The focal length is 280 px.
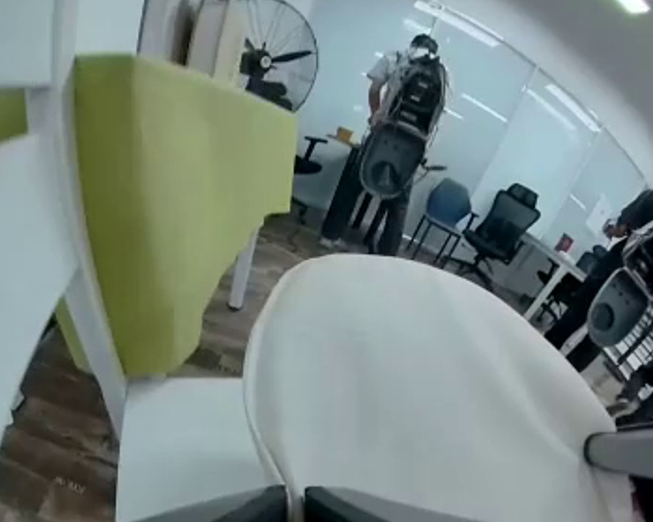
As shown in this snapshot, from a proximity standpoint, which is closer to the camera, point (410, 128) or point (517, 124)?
point (410, 128)

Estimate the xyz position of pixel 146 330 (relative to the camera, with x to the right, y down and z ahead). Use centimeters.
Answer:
(-18.9, 6.4, 25.6)

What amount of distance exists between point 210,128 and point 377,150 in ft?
4.882

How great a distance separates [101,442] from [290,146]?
3.491 feet

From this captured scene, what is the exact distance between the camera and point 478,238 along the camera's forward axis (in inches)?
112.56

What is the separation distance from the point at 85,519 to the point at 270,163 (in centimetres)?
98.9

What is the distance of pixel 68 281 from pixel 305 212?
2.794m

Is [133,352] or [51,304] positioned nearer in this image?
[51,304]

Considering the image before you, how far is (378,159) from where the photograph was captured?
166.1cm

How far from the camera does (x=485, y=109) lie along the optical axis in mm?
2829

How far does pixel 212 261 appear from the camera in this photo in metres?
0.424

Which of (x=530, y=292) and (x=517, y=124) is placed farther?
(x=530, y=292)

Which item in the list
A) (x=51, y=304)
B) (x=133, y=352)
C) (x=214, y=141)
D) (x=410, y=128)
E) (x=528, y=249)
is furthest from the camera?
(x=528, y=249)

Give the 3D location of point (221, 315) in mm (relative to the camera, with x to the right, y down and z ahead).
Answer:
(-443, 217, 1129)

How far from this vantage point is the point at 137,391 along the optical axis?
277 mm

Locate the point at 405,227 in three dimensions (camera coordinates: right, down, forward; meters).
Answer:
(0.886, -0.398, 3.292)

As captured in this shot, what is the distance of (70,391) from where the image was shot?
1.966ft

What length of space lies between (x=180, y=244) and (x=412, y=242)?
3136mm

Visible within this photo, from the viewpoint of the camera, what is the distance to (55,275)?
151 mm

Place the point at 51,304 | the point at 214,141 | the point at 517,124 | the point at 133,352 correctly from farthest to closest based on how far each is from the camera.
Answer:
the point at 517,124 → the point at 214,141 → the point at 133,352 → the point at 51,304

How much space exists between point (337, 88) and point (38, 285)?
323.0 cm

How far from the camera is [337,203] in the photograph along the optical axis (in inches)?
90.05

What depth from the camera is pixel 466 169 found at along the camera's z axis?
3059mm
